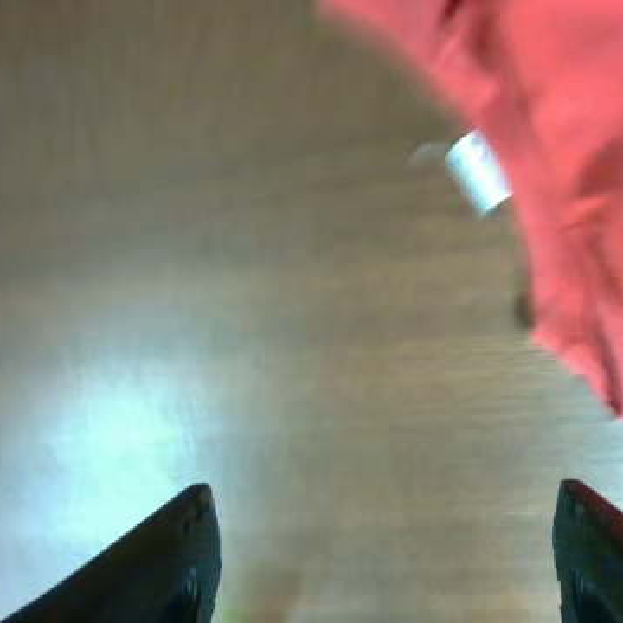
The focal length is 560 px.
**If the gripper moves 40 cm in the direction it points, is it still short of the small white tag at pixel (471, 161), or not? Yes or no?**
no

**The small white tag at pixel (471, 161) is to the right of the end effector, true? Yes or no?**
yes

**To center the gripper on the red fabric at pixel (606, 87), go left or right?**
right

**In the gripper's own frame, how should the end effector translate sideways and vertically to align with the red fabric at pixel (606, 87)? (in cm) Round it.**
right: 8 cm, up: 6 cm

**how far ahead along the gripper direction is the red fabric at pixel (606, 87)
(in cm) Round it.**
14 cm

